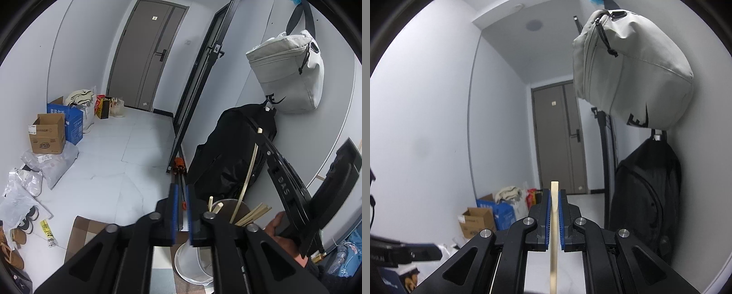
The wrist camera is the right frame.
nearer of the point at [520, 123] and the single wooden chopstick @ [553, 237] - The single wooden chopstick @ [553, 237].
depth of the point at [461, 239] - 774 mm.
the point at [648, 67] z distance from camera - 143 mm.
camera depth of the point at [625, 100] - 197 mm.
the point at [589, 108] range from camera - 2158 mm.
